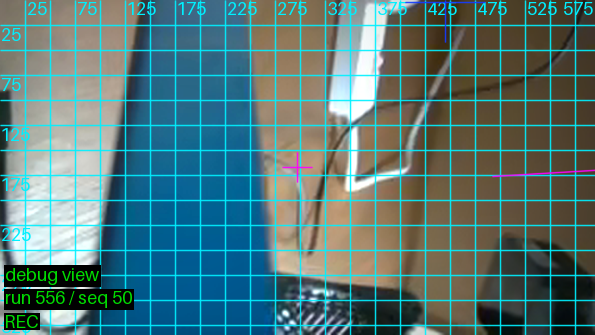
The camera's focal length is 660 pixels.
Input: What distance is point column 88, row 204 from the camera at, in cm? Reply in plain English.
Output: Close to 34.5 cm.
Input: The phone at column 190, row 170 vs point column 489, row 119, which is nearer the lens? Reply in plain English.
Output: The phone at column 190, row 170.
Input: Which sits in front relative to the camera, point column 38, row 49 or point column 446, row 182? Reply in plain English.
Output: Going with point column 38, row 49.
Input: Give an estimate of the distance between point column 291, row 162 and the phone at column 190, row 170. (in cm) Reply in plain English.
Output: Roughly 49.4 cm.
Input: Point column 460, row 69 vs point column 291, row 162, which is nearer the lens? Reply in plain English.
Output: It looks like point column 291, row 162 is nearer.
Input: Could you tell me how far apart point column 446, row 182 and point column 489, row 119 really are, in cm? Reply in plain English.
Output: Estimated: 11.5 cm.
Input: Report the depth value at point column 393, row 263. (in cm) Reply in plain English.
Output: It's 97.2 cm away.
